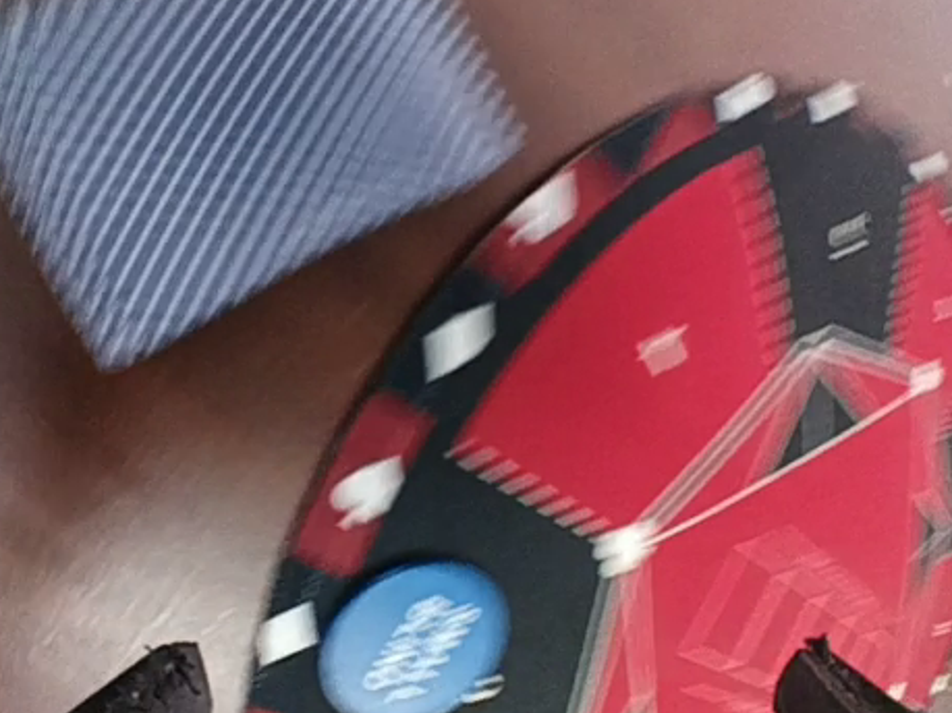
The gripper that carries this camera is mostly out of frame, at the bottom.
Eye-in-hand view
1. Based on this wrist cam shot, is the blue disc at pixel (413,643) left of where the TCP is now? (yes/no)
yes
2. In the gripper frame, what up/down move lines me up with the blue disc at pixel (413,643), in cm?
5.7 down
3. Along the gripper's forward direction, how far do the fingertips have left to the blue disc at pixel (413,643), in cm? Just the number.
5.8
